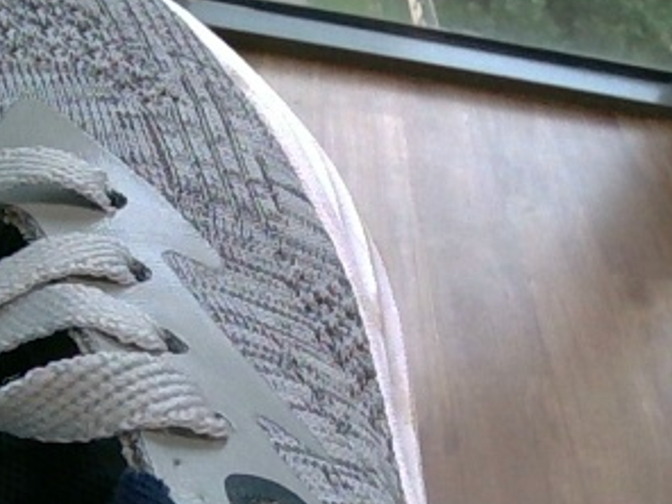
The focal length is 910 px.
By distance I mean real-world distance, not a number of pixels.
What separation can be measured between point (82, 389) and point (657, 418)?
2.911 ft

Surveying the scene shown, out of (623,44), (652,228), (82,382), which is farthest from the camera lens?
(623,44)

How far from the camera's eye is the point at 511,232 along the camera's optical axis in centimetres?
108.2

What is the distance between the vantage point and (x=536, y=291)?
999 mm

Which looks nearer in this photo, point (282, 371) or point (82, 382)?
point (82, 382)

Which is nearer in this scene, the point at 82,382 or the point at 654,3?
the point at 82,382

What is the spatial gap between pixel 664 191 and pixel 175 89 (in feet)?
4.02

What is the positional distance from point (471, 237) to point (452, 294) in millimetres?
118

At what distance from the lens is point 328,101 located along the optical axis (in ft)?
4.14

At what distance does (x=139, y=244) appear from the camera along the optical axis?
0.357ft

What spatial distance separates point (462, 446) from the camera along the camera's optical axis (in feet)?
2.62

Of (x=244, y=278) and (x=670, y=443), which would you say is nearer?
(x=244, y=278)

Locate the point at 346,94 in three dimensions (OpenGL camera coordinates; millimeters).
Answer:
(14, 217, -1285)

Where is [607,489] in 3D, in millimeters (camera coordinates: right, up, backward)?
(245, -214, -797)

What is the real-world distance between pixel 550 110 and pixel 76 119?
1324mm

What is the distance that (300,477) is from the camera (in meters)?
0.08

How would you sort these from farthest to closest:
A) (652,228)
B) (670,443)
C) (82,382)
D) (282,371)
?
(652,228)
(670,443)
(282,371)
(82,382)

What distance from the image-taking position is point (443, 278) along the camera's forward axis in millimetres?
981

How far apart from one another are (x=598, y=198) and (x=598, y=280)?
19.8 centimetres

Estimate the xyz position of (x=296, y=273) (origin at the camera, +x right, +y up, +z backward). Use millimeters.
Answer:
(-5, -3, -121)

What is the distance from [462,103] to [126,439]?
1302 mm

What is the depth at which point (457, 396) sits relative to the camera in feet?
2.77

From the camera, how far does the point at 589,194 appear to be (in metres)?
1.20
